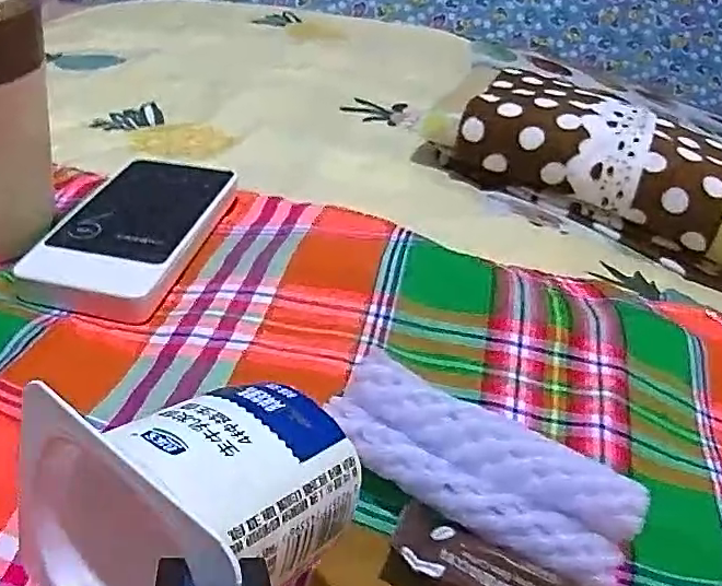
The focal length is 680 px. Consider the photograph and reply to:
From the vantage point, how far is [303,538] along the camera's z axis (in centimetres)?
14.2

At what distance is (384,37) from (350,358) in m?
1.010

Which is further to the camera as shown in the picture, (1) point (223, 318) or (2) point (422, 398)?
(1) point (223, 318)

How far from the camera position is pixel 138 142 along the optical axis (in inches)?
26.17

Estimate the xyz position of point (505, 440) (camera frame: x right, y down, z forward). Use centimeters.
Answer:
(4.9, 4.6, 21.5)

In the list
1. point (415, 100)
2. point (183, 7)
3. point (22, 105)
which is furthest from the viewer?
point (183, 7)

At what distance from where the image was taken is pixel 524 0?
47.16 inches

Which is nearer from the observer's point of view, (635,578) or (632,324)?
(635,578)

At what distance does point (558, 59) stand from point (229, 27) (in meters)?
0.626

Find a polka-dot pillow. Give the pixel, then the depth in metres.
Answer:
(600,161), 0.637 metres

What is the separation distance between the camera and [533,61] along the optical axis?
1.194m

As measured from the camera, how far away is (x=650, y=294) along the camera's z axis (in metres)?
0.581

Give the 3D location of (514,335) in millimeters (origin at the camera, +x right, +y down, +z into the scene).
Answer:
(70, 17, 301)

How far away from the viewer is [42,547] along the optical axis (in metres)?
0.135

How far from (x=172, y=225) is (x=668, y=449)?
0.261 m

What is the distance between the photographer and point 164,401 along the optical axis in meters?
0.241

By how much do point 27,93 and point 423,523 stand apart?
252 mm

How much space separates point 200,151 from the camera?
65.9cm

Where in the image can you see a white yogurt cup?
(184, 500)
